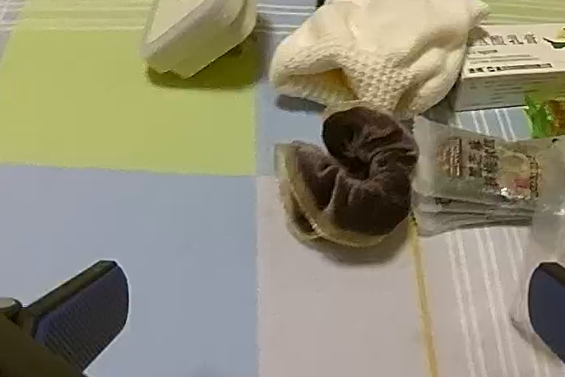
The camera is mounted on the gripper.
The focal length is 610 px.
Which vertical direction in the frame gets the brown scrunchie over to the white cloth at (385, 46)? -> up
Is the brown scrunchie wider than a width of 4 inches? Write 1 for yes and 0 for no. -> 0
To place the white cloth at (385, 46) at the horizontal centre of the image, should we move it left or right? -> left
